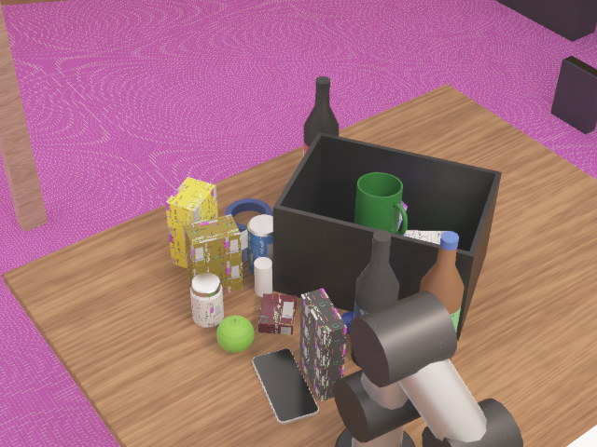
| depth to the phone at [284, 386] | 1.7 m. |
| d_depth(point [226, 205], the box at [322, 342]) | 0.5 m. |
| point [250, 209]/point [227, 344] closer to camera | Point [227, 344]. |
| more distant of point [367, 202] / point [230, 18] | Point [230, 18]. |
| the mug at [380, 207] depth estimate | 1.8 m. |
